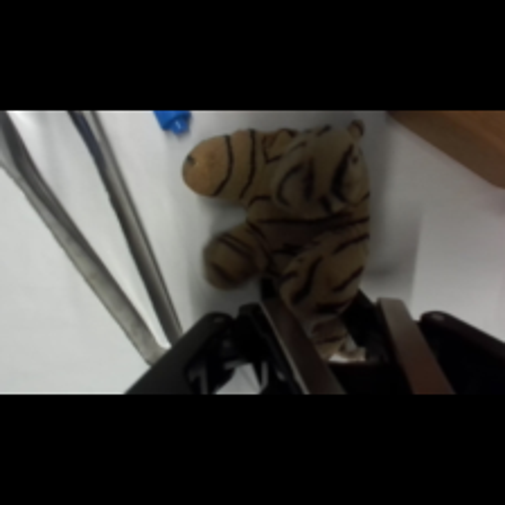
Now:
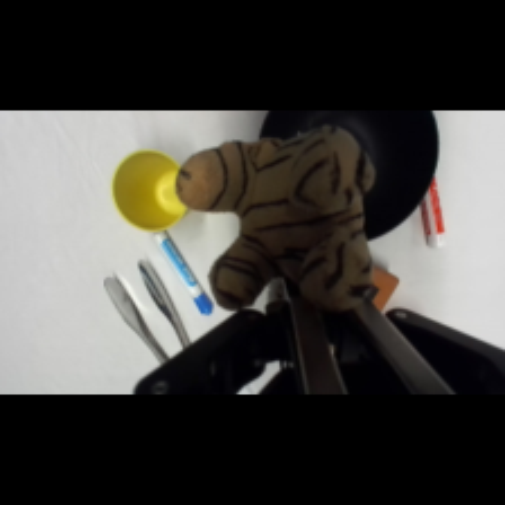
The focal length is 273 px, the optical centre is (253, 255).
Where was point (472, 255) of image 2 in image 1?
out of view
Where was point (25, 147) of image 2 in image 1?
out of view
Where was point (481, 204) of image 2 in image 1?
out of view
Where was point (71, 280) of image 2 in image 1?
out of view
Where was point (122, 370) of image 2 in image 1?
out of view
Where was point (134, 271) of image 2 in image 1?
out of view
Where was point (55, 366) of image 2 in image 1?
out of view
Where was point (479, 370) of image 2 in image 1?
on the gripper
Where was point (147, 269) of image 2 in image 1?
out of view
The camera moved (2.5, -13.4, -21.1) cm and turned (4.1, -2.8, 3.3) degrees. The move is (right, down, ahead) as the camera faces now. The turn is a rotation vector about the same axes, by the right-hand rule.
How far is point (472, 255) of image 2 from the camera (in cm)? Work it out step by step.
Match in image 1: out of view, so can't triangulate
Depth ~ 33.7 cm
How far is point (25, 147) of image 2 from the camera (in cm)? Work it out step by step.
Match in image 1: out of view, so can't triangulate
Depth ~ 34.6 cm
